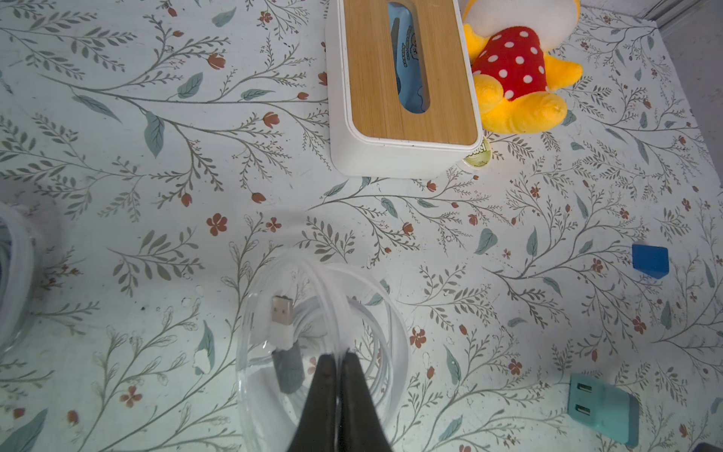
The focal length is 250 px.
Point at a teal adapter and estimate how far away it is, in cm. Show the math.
Location: (603, 411)
Endpoints: (595, 430), (615, 386)
Size in the image = sqrt((615 - 595)^2 + (430 - 386)^2) = 48 px
Real size: about 4.1 cm
Depth = focal length * real size / size in the image = 250 * 4.1 / 48 = 21.4 cm
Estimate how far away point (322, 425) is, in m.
0.06
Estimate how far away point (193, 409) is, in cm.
17.6
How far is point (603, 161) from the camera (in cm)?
31.3
